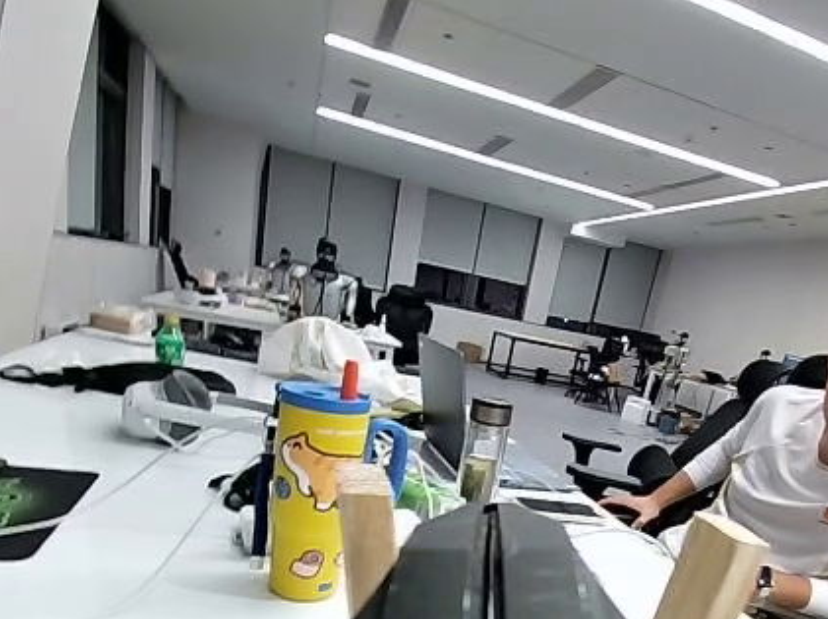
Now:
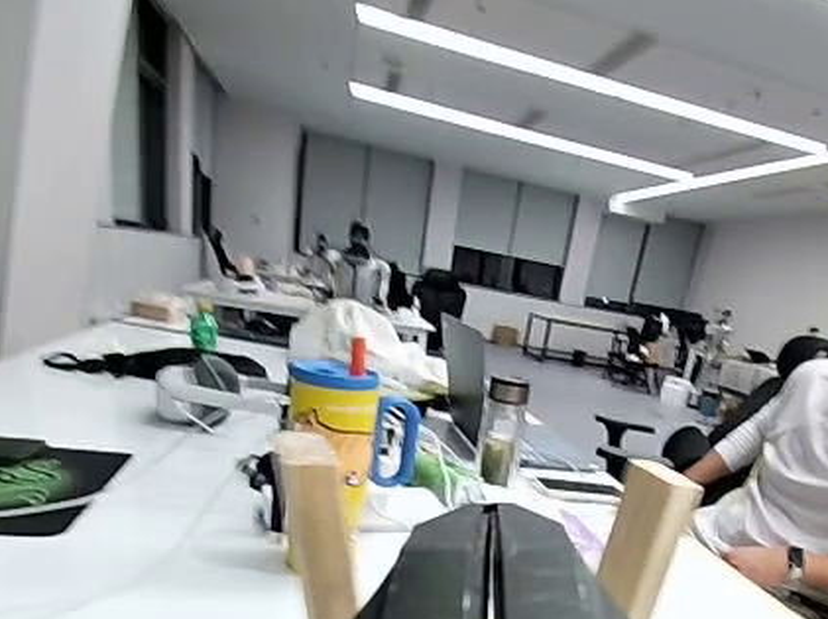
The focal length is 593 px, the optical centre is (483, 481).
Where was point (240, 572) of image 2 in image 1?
[222, 599]
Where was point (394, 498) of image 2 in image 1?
hidden
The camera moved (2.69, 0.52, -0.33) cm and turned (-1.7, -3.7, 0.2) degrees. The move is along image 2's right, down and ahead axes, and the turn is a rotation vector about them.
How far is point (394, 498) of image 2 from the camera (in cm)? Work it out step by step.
In image 1: hidden, so can't triangulate
Depth: about 73.8 cm
